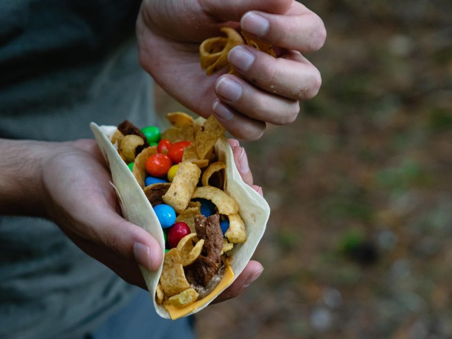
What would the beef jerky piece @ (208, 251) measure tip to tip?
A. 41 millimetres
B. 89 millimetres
A.
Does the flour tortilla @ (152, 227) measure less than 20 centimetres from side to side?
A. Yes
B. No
A.
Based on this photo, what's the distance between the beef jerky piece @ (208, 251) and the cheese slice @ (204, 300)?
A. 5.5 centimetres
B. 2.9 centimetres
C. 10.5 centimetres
B.
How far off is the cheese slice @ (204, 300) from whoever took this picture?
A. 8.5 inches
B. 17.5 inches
B.
